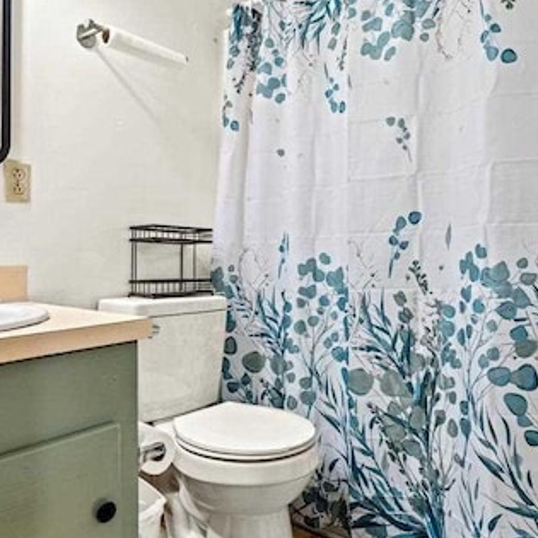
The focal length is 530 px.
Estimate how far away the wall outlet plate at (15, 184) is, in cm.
142.0
